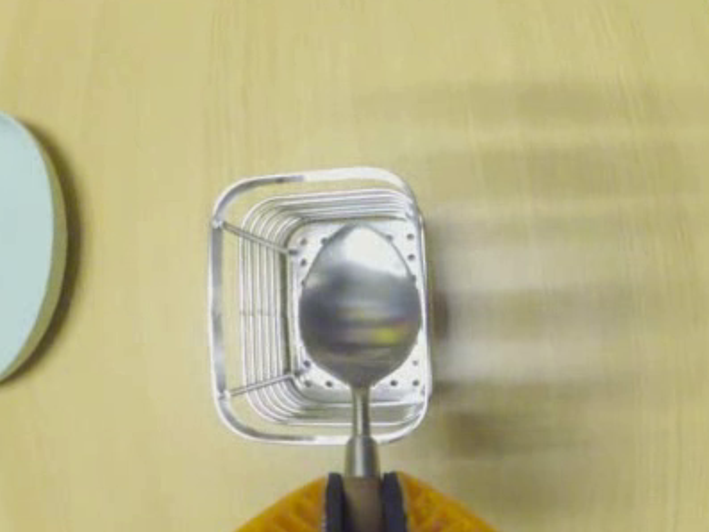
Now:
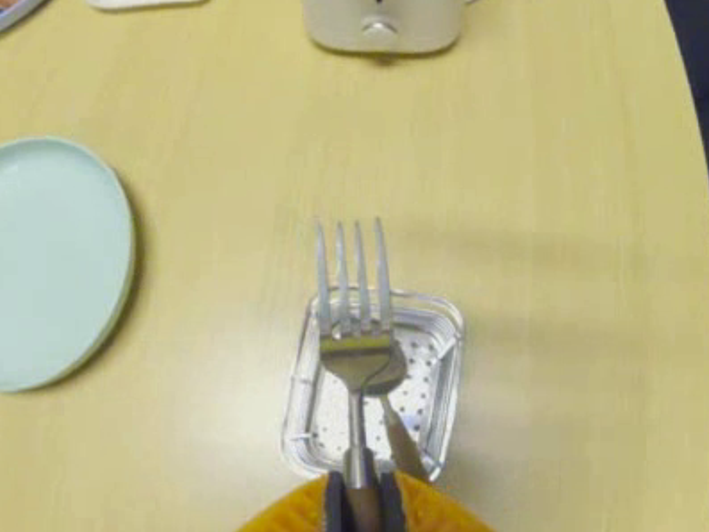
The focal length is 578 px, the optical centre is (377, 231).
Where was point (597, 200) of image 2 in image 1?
[581, 36]
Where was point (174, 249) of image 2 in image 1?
[107, 189]
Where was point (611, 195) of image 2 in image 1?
[597, 28]
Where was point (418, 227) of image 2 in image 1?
[372, 102]
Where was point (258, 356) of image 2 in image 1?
[220, 289]
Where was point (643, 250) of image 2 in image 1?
[651, 86]
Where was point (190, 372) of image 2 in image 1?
[152, 322]
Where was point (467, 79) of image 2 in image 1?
out of view
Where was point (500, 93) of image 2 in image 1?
out of view
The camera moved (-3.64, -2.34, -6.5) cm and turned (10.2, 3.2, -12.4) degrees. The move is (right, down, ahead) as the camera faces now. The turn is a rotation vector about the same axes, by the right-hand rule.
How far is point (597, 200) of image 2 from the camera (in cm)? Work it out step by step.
Match in image 1: (581, 36)
Lens distortion: too large to triangulate
Estimated depth ≈ 39.9 cm
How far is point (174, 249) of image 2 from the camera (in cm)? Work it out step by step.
Match in image 1: (107, 189)
Lens distortion: too large to triangulate
Estimated depth ≈ 38.1 cm
